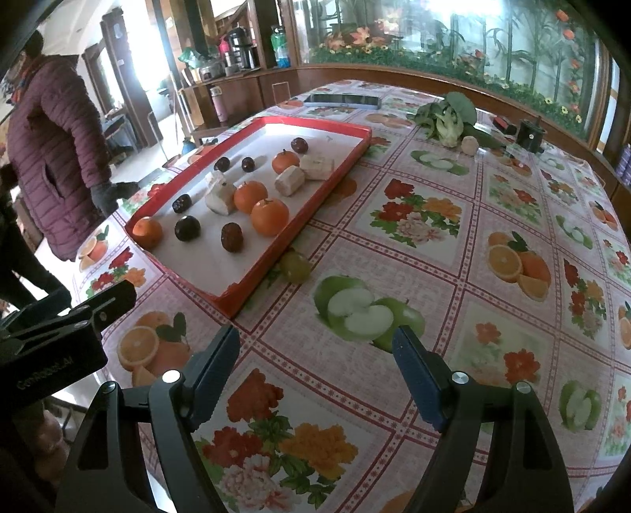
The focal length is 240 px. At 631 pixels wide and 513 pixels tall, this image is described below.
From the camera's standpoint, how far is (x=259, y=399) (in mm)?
139

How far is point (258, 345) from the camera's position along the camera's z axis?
164 mm

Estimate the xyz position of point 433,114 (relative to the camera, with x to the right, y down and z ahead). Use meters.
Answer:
(0.206, -0.255, 0.322)

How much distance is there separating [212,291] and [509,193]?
0.369 metres

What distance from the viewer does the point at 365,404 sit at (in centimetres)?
13.2

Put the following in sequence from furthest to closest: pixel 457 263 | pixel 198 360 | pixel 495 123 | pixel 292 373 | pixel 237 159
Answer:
pixel 495 123 → pixel 237 159 → pixel 457 263 → pixel 292 373 → pixel 198 360

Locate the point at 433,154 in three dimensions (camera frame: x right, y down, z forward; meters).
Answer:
(0.172, -0.155, 0.293)

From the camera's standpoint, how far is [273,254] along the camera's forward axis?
0.186m

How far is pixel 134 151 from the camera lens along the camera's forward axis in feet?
8.884

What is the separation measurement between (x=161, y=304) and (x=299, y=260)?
135 millimetres

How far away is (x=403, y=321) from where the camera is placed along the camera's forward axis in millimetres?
165

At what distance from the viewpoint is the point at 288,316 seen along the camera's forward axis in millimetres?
176

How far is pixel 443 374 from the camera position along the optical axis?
71 millimetres

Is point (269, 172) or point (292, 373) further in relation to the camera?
point (269, 172)

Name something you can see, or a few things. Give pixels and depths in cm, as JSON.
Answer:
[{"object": "flat dark phone-like slab", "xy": [342, 101], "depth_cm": 43.5}, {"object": "small green fruit", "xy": [295, 266], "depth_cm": 18.5}, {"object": "leafy green vegetable", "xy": [448, 115], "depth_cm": 30.8}, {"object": "glossy plastic tablecloth", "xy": [414, 253], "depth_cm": 19.8}]

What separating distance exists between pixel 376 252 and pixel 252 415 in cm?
15.9

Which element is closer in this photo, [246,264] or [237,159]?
[246,264]

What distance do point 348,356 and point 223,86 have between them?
1.760 meters
